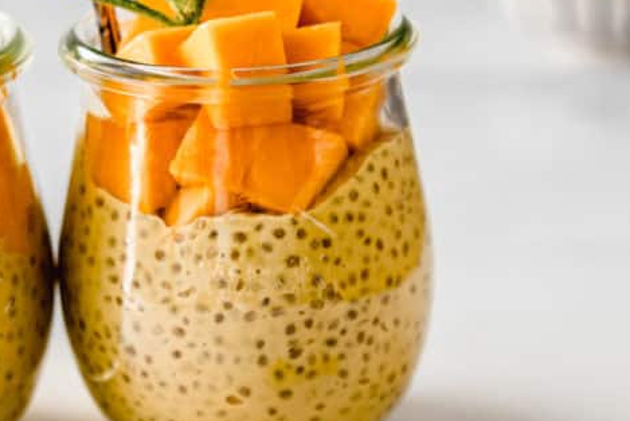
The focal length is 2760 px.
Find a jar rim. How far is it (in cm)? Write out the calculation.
Position in the image: (239, 77)
Opposite edges: (63, 61), (413, 50)
Size in the image = sqrt((413 - 63)**2 + (61 - 50)**2) = 350 px
Physical size ~ 6.8 cm
Depth = focal length * physical size / size in the image = 2760 * 6.8 / 350 = 53.6 cm
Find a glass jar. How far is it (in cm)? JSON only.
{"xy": [243, 254], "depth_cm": 53.4}
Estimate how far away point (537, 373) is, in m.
0.614
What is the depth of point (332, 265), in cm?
53.8
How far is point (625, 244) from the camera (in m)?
0.692
